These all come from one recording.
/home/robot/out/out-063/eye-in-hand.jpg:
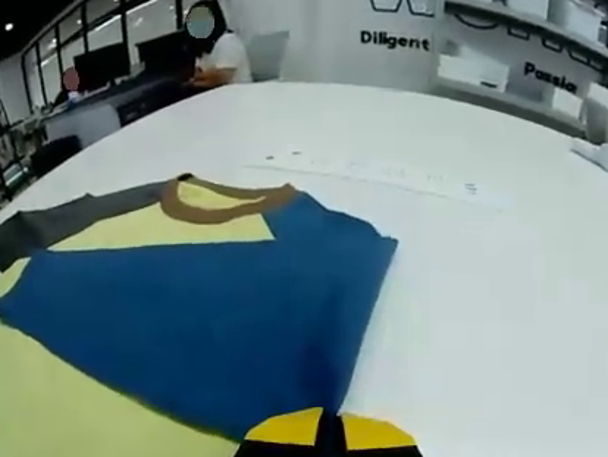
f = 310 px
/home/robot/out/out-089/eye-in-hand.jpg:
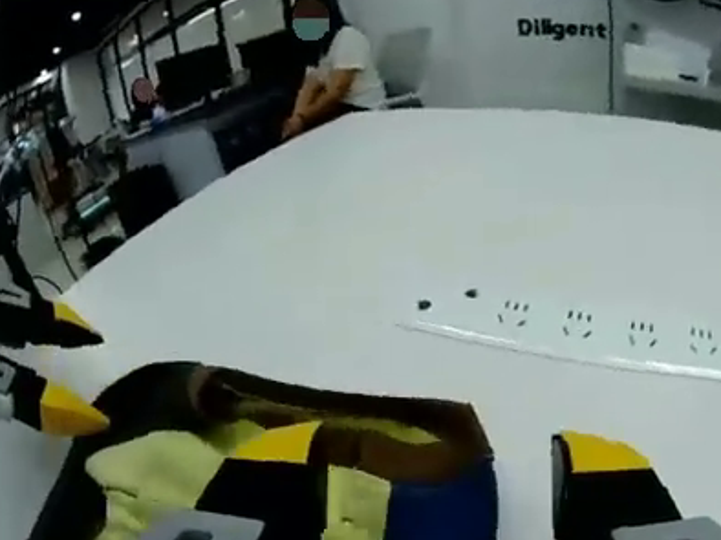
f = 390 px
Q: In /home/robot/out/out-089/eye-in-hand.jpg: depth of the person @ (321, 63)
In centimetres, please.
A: 172.4 cm
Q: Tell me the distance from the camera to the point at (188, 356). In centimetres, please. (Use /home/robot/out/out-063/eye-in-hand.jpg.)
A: 14.3 cm
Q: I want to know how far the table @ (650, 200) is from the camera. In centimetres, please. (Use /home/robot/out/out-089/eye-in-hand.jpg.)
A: 30.4 cm
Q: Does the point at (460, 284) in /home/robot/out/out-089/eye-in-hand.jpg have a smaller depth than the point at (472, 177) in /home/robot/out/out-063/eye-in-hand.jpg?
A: yes
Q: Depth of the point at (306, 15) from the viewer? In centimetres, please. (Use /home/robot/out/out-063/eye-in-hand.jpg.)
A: 197.4 cm
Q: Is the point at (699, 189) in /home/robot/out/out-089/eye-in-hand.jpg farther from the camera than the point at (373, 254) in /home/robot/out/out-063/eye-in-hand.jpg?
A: yes
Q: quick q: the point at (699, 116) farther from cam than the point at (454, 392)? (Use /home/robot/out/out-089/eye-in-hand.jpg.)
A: yes
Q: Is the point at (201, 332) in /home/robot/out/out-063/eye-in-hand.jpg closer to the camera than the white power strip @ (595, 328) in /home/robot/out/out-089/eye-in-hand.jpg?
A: yes
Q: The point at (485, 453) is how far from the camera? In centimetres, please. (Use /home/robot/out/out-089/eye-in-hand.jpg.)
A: 12.9 cm
